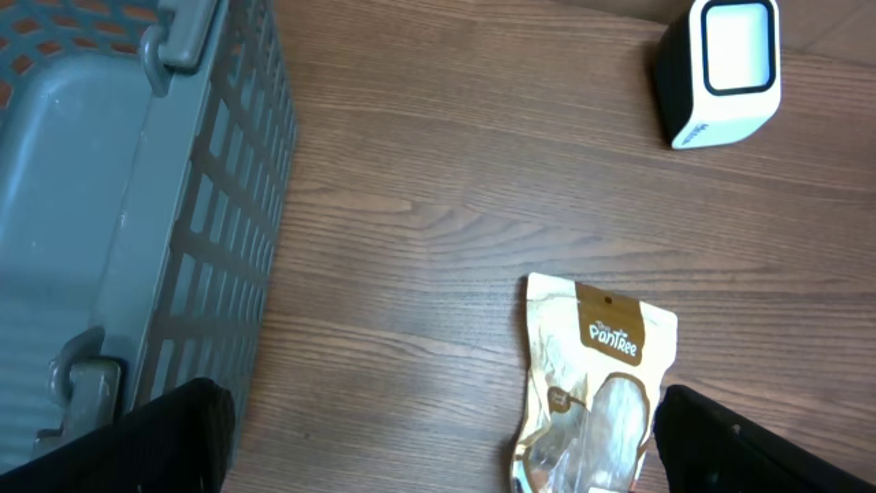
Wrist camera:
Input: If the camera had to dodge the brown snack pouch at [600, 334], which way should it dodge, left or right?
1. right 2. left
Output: 2.
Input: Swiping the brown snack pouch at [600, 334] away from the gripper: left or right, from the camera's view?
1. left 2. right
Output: 2.
